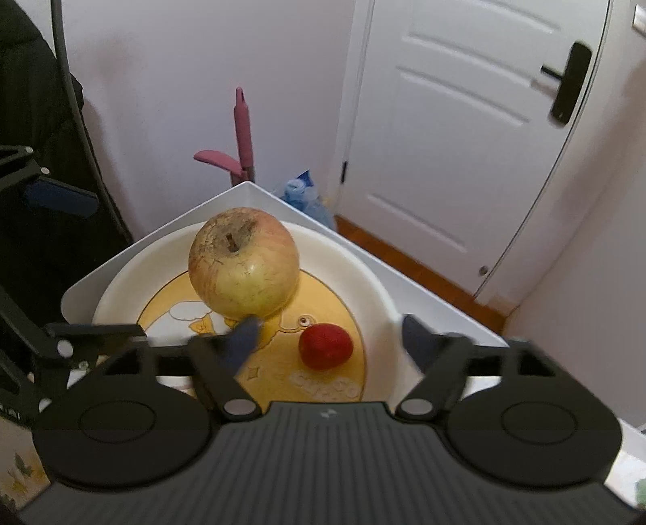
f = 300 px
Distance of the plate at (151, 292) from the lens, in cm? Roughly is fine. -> 19
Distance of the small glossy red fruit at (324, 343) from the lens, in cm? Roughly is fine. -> 17
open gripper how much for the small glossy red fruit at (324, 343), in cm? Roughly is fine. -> 3
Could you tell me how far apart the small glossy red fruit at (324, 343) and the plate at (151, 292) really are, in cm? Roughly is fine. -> 13
